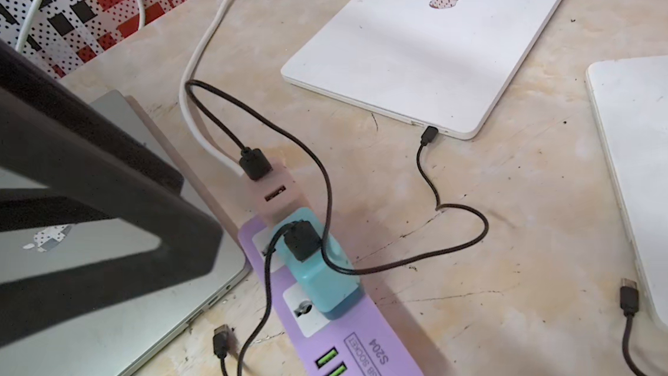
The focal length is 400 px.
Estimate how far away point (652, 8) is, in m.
0.371
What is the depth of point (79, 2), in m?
0.520
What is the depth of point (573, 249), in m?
0.254
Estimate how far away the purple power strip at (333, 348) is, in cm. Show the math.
Actual size ≈ 4.8 cm
Edges: (306, 368), (381, 315)
Size in pixels = √((381 − 306)² + (368 − 315)²) = 92 px
Depth = focal length × actual size ÷ size in pixels = 400 × 4.8 ÷ 92 = 20.9 cm
